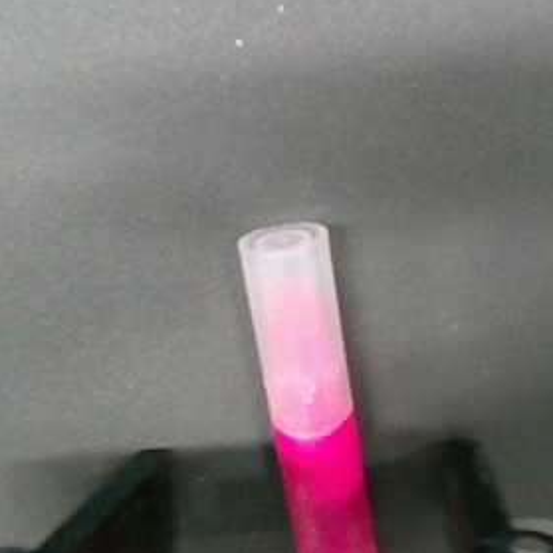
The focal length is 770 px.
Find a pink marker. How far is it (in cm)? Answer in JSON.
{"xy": [288, 264], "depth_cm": 13.0}
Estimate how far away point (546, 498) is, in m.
0.155
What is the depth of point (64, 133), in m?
0.127
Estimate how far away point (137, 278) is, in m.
0.136
